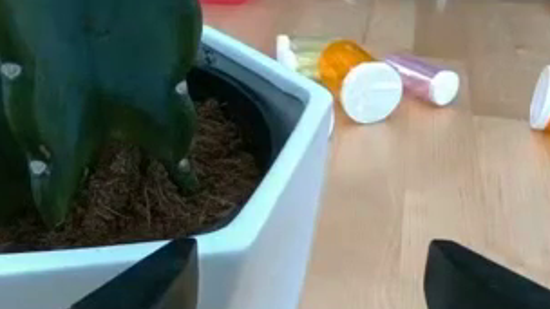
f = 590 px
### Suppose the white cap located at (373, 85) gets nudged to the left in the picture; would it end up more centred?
Yes.

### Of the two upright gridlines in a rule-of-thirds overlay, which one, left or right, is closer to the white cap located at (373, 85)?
Right.

